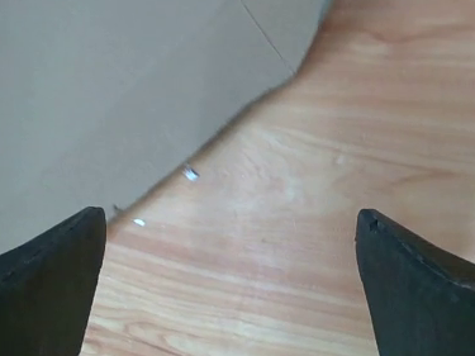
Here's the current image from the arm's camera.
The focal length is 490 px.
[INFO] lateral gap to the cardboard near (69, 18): left: 9.8 centimetres
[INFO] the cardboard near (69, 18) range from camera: 31.3 centimetres
